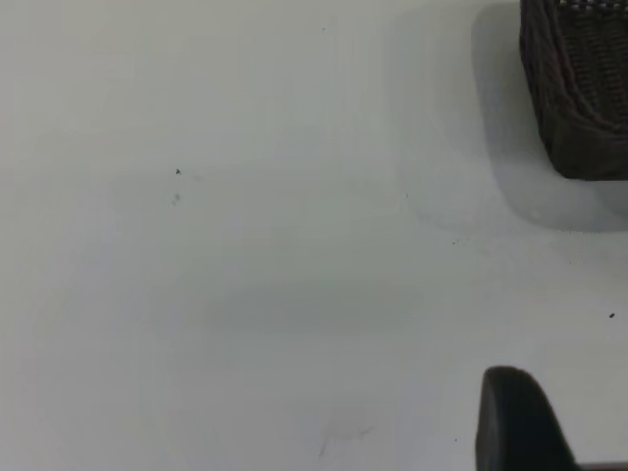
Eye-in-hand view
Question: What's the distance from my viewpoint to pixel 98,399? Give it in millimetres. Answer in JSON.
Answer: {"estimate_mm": 431}

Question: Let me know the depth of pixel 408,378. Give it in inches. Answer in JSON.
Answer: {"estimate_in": 17.1}

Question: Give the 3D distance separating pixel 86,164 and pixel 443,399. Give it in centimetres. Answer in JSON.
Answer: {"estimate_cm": 28.7}

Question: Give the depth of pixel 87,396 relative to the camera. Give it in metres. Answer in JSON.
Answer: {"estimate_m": 0.432}

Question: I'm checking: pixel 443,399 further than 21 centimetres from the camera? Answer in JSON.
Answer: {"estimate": true}

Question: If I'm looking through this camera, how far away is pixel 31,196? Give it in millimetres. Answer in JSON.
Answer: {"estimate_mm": 497}

